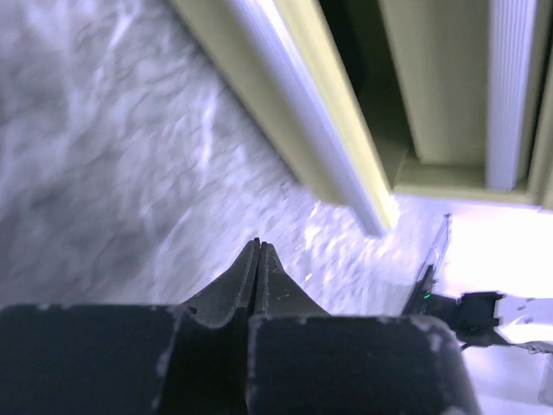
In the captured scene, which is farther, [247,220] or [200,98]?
[247,220]

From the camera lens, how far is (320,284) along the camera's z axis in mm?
312

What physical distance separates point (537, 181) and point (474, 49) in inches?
3.27

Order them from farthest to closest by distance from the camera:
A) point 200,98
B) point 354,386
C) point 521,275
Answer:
point 521,275
point 200,98
point 354,386

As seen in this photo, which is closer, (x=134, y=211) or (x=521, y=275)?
(x=134, y=211)

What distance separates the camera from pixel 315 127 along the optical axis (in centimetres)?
14.1

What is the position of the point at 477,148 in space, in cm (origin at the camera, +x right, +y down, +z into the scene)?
(11.6, -3.5, 19.3)

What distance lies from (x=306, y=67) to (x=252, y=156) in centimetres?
9.8

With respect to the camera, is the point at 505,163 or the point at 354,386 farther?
the point at 505,163

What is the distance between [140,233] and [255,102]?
3.48 inches

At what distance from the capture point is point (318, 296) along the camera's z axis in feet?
1.024

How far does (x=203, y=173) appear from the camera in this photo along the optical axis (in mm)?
183

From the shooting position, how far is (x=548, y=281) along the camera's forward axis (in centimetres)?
77.8

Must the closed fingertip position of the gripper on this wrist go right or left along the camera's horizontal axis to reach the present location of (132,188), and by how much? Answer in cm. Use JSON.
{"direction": "left", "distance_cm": 5.8}

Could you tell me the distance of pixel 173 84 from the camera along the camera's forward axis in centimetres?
16.0

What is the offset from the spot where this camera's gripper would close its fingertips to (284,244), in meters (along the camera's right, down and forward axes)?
(0.013, 0.008, 0.107)

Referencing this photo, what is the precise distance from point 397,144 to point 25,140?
0.696 ft

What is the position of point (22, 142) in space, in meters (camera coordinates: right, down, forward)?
(-0.087, -0.023, 0.115)

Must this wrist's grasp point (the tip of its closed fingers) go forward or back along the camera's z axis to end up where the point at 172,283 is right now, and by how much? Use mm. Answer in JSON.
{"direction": "forward", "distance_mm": 26}

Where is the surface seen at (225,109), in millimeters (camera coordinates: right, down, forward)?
(-28, -56, 189)

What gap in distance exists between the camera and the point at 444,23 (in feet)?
0.468

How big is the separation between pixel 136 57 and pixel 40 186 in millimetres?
66

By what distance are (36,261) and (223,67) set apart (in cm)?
11.7

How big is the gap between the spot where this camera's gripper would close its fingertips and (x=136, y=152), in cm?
7.1

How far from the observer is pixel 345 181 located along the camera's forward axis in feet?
0.555

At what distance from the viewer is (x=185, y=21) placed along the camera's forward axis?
16.1 centimetres

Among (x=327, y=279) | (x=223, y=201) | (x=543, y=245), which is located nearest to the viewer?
(x=223, y=201)
